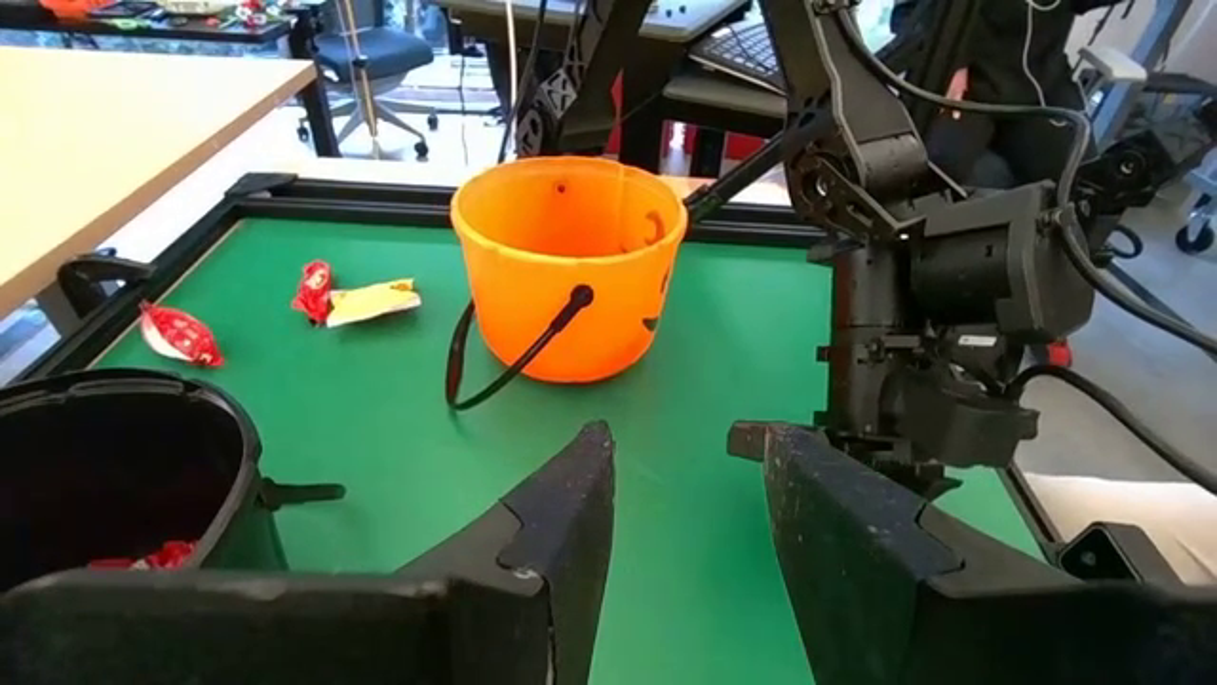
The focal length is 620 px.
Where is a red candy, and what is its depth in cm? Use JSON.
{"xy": [179, 339], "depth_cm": 50.0}
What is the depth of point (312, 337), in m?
0.537
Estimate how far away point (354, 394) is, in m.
0.487
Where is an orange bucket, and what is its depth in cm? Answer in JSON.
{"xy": [567, 221], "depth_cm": 56.2}
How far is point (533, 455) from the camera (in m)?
0.448
